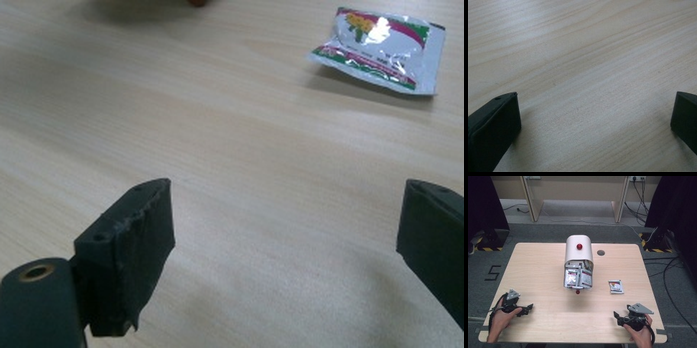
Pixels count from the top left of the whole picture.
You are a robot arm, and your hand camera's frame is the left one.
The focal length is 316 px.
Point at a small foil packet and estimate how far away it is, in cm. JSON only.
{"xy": [380, 50], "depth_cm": 18.0}
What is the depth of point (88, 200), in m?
0.144
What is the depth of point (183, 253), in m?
0.125
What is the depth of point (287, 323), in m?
0.107
